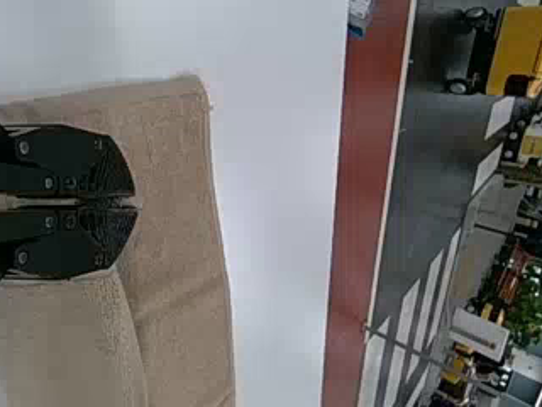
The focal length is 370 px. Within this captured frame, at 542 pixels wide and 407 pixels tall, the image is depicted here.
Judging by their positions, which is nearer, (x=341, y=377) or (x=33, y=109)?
(x=33, y=109)

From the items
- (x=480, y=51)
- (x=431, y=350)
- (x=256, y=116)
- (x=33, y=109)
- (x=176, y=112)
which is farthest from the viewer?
(x=431, y=350)

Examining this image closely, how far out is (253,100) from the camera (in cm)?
40.0

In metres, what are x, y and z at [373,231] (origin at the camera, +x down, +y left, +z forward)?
(0.232, -0.849, 3.092)

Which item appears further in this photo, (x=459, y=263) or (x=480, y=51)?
(x=459, y=263)

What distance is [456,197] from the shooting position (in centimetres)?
530.7

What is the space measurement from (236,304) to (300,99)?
27.3cm

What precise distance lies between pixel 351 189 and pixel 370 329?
1633mm

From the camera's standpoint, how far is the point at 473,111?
4.819 meters

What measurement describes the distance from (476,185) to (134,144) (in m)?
6.978

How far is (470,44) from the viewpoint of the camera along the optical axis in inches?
153.77

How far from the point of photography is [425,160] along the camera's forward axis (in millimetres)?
3739

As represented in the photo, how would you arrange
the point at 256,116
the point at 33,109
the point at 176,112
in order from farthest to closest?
the point at 256,116
the point at 176,112
the point at 33,109

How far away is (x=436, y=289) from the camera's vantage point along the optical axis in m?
5.716

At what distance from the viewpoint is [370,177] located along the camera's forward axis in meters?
2.754

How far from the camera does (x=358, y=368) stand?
3809 mm

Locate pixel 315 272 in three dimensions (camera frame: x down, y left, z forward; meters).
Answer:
(0.113, -0.073, 0.610)

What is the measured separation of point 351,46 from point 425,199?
2541 mm

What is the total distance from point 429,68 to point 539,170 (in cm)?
579.4

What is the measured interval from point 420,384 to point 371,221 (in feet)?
17.800

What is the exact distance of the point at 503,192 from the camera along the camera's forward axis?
7982 mm

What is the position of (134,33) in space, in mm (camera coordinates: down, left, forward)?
(-135, 109, 285)

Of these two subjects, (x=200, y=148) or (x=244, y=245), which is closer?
(x=200, y=148)
